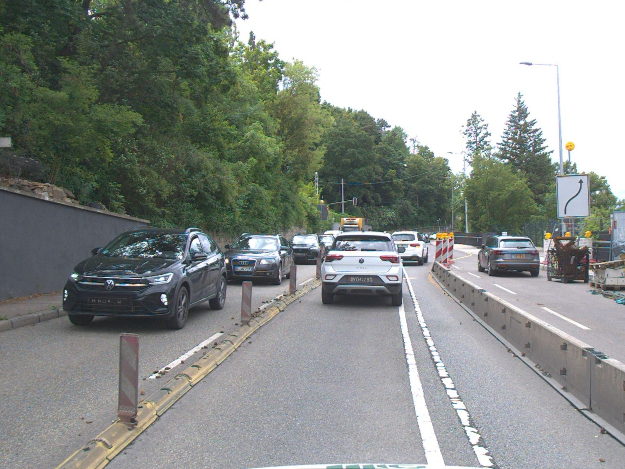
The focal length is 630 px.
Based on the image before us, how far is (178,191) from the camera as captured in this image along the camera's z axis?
73.8 feet

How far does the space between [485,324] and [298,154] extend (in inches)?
1451

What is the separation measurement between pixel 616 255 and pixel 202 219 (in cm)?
1521

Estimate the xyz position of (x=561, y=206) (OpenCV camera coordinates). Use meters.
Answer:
(9.76, -1.04, 24.25)

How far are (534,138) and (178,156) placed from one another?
6391cm

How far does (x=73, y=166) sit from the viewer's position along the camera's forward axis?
17.0 m

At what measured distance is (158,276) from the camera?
9782mm

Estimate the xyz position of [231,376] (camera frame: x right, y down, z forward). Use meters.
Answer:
(-0.86, 1.45, 6.84)

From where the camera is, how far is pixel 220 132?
3169 centimetres

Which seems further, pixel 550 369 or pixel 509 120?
pixel 509 120

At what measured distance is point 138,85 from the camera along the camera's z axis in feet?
81.0

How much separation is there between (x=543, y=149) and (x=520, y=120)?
14.6 ft

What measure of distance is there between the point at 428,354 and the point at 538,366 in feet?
4.73

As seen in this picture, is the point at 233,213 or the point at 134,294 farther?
the point at 233,213

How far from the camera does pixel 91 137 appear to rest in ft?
57.7

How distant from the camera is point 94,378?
6.67 m

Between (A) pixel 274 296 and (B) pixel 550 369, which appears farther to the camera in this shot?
(A) pixel 274 296

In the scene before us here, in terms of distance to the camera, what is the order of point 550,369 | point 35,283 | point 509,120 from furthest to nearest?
1. point 509,120
2. point 35,283
3. point 550,369

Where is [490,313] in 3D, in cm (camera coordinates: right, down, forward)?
(307, 130, 1076)

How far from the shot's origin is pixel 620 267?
18.9 metres

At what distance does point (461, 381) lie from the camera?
6.70 metres

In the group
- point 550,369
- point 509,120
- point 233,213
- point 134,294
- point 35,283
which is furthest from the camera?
point 509,120

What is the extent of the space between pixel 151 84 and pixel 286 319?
1585 cm
